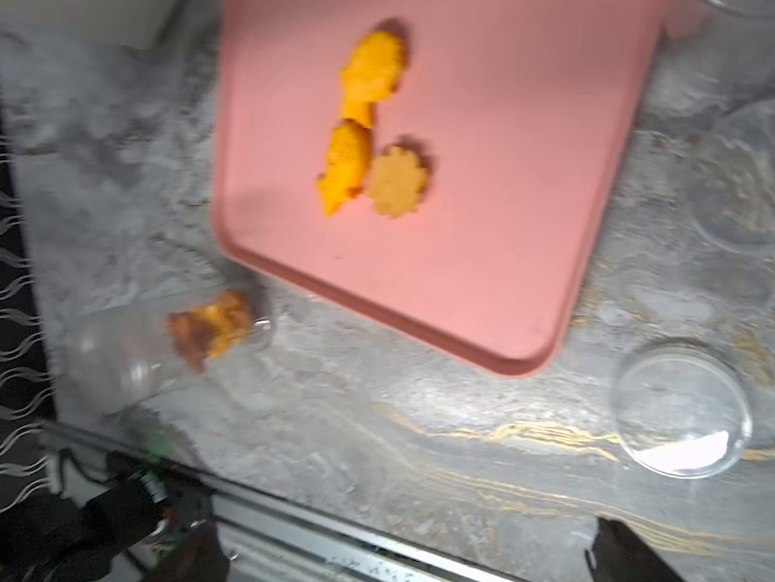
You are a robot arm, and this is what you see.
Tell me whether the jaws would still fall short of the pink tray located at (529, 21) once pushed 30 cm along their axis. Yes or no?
no
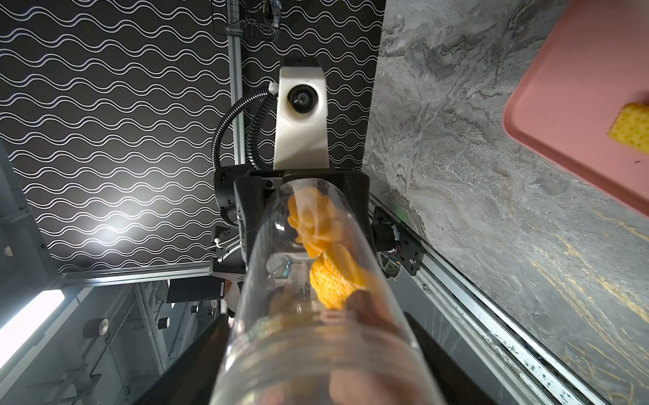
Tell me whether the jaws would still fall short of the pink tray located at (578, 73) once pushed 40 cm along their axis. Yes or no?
no
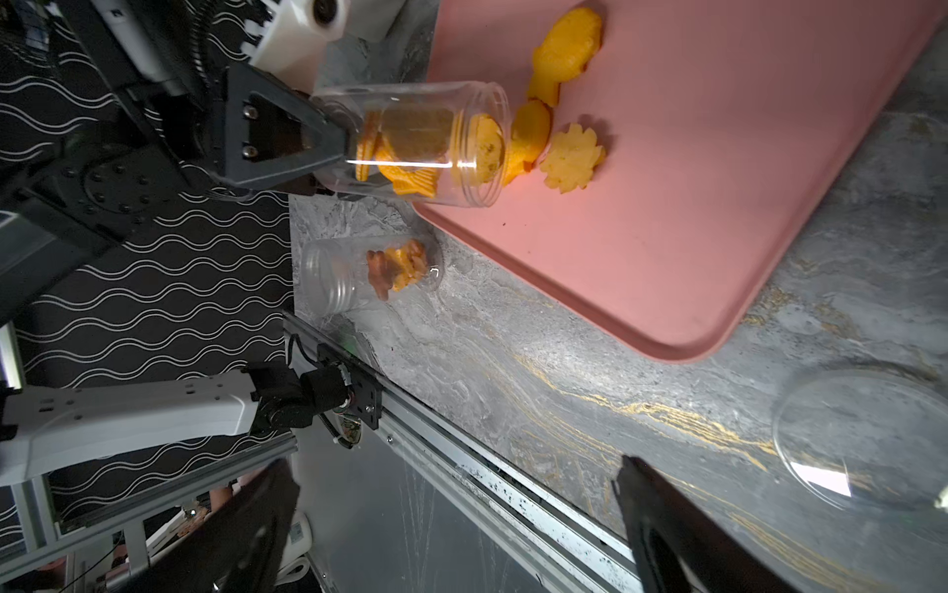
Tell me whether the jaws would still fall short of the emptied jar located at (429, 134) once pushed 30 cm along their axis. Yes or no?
no
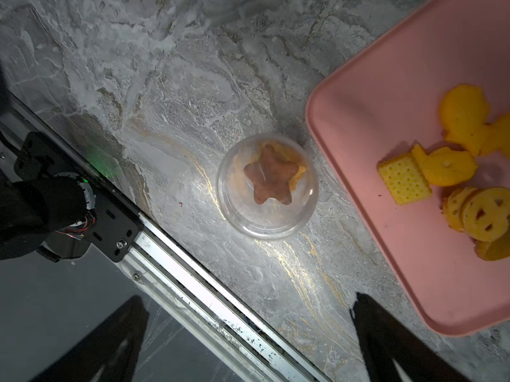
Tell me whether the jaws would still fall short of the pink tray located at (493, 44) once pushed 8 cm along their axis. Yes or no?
yes
